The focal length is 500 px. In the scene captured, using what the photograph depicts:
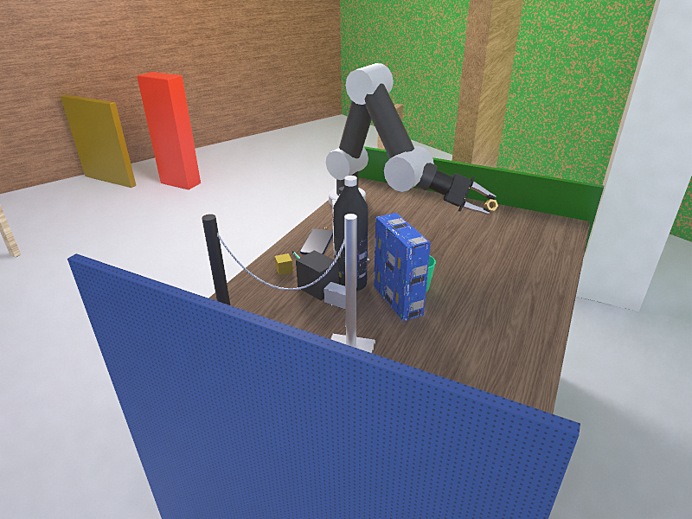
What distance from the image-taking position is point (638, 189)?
2127 millimetres

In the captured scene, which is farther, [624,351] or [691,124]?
[624,351]

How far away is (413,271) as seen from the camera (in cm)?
116.7

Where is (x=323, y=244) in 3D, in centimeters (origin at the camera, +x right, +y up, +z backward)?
(-7.1, 4.7, -154.5)

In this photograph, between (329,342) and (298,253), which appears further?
(298,253)

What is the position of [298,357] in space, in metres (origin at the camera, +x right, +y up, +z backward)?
(-0.072, -0.150, -0.761)

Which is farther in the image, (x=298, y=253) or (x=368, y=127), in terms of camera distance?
(x=368, y=127)

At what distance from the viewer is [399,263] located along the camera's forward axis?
1.19 metres

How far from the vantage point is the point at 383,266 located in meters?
1.28

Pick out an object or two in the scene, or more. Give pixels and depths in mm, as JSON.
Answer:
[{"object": "cube", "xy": [284, 264], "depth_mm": 1404}, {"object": "box", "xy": [400, 265], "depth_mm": 1181}, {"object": "block", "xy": [335, 295], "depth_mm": 1276}, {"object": "phone", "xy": [317, 241], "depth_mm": 1558}]

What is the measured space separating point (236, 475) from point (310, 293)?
48.0 centimetres

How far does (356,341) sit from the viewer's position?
115.7 centimetres

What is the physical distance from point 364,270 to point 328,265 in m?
0.10

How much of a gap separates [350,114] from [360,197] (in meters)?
0.47

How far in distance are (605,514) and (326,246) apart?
1.20m

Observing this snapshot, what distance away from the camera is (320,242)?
5.098 ft

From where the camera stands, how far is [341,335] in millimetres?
1176

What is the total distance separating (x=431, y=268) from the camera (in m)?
1.29
